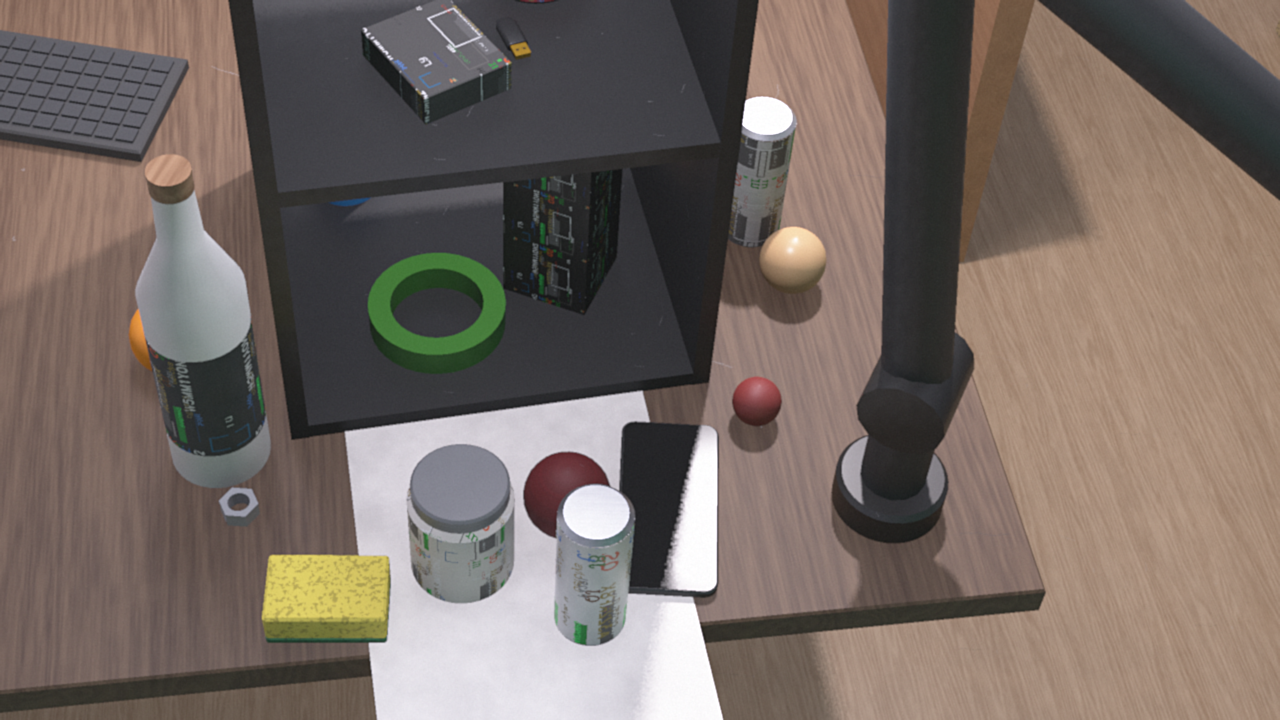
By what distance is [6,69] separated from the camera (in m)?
1.699

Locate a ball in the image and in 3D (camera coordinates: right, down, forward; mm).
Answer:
(756, 401), at (92, 33, 1471)

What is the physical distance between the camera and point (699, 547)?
140.9 centimetres

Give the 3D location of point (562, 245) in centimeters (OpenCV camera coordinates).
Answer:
(-6.2, -9.2, 149.3)

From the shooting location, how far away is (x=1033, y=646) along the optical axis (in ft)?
7.241

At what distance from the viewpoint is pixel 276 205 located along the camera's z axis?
127.1 cm

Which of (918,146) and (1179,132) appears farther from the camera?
(1179,132)

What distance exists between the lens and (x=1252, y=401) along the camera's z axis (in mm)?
2473

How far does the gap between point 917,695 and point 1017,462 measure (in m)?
0.381

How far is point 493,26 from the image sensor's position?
1.387 m

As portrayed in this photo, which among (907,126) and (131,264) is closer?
(907,126)

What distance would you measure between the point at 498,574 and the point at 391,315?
10.17 inches

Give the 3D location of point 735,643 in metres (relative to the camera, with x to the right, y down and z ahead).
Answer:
(0.112, 0.333, 2.187)

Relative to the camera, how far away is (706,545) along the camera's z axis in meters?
1.411

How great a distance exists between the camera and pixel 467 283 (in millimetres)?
1542

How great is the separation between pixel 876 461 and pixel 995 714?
853mm

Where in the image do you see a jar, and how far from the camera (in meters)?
(461, 523), 1.297 meters

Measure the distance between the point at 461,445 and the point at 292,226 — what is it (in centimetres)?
35.3

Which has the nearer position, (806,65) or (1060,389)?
(806,65)
